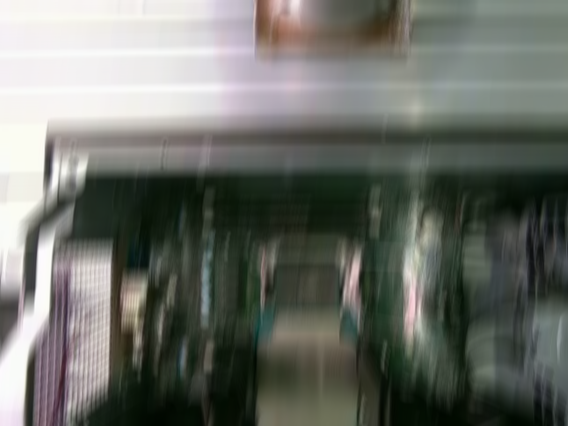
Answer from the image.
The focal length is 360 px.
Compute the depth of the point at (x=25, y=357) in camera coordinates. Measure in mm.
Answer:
I'd estimate 187 mm.
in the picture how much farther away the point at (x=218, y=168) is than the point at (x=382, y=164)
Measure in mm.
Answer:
Just about 73 mm.
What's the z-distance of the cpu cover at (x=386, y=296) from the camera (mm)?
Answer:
Somewhere near 327 mm.
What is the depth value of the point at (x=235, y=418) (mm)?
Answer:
It's 90 mm away.
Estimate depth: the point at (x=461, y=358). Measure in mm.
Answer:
318 mm.
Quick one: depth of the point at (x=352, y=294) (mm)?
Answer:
Estimated at 319 mm.
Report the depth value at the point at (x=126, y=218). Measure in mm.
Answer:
I'd say 282 mm.
